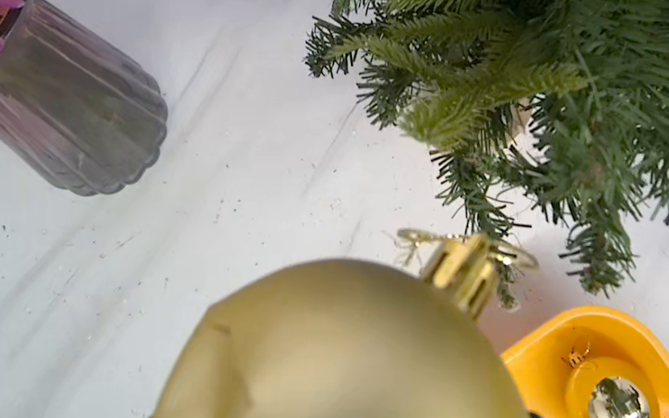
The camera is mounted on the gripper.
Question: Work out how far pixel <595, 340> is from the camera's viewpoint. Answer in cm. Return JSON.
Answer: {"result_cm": 38.3}

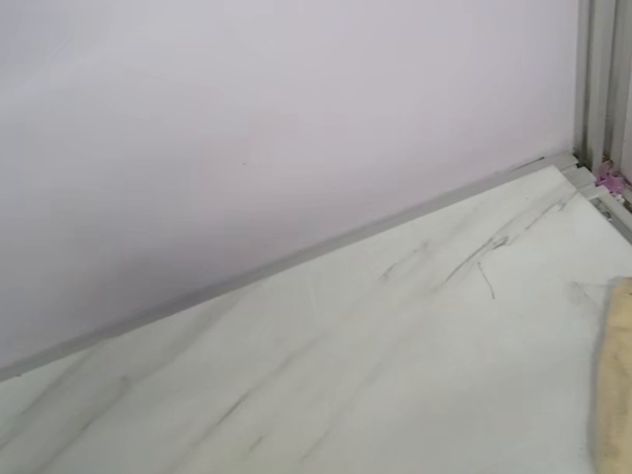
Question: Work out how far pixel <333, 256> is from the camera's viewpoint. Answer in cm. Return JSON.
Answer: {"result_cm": 45.4}

